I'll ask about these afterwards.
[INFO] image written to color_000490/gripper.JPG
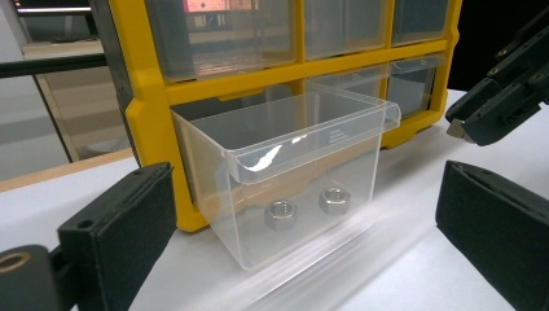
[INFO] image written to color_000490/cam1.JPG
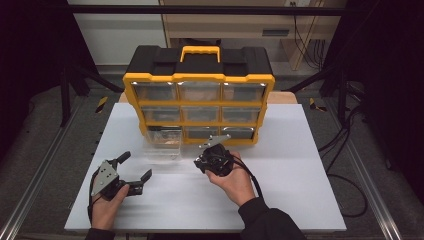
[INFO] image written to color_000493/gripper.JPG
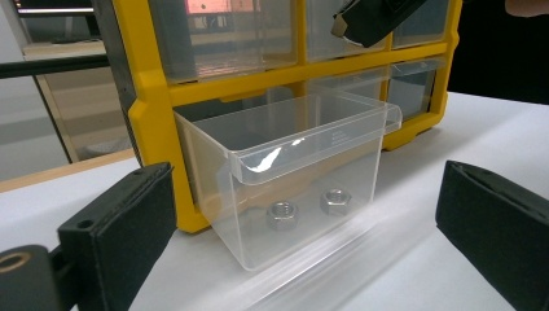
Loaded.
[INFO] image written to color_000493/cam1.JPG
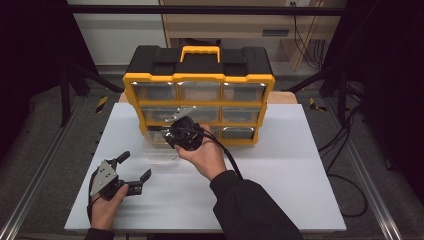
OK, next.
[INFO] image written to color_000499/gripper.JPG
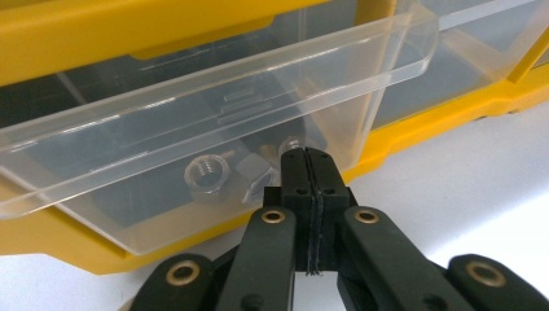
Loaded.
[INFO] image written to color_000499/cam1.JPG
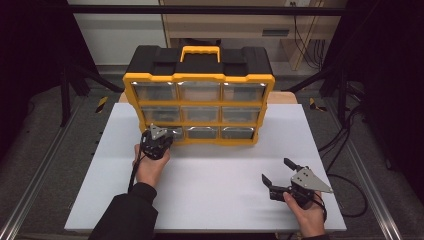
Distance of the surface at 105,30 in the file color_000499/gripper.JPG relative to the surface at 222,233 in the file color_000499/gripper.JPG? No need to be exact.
Roughly 10 cm in a straight line.
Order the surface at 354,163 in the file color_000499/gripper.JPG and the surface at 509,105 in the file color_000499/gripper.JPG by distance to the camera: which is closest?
The surface at 354,163 in the file color_000499/gripper.JPG sits closer.
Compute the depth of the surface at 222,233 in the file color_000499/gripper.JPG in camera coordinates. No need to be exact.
It's about 13 cm away.
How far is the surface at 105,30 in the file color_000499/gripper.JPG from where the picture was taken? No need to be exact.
Somewhere near 6 cm.
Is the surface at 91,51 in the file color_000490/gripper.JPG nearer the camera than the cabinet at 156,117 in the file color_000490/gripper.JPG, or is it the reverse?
Closer: the cabinet at 156,117 in the file color_000490/gripper.JPG
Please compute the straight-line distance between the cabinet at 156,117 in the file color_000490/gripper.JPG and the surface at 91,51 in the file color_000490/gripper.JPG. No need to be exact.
That's roughly 110 cm.
